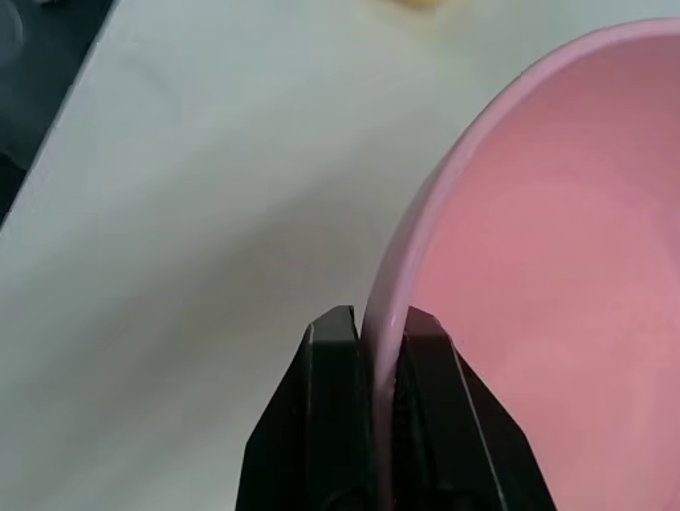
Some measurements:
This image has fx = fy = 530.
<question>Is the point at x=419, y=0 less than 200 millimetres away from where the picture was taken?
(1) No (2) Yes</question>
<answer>(1) No</answer>
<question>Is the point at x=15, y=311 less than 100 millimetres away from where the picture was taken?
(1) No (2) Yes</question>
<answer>(1) No</answer>
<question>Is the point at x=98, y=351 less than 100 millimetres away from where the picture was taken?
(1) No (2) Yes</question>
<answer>(1) No</answer>
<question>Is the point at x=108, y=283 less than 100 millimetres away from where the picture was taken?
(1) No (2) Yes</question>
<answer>(1) No</answer>
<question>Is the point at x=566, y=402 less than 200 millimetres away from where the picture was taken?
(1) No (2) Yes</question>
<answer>(2) Yes</answer>
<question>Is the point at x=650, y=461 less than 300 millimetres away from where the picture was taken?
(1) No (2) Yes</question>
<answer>(2) Yes</answer>
